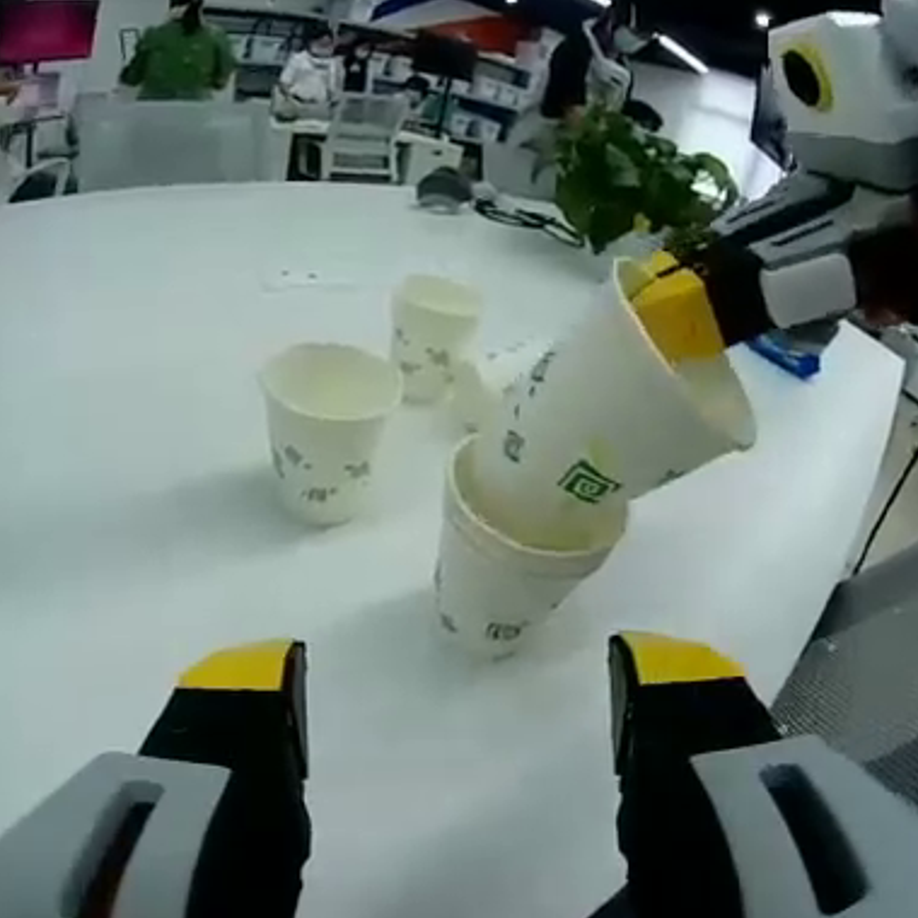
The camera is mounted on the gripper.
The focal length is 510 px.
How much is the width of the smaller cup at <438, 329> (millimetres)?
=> 63 millimetres
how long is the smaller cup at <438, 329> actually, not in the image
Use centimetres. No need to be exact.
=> 10 centimetres
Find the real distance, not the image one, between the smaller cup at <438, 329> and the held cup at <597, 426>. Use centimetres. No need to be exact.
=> 24 centimetres
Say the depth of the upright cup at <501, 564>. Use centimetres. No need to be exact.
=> 18 centimetres
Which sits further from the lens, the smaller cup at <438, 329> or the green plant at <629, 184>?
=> The green plant
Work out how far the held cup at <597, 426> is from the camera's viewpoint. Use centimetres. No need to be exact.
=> 15 centimetres
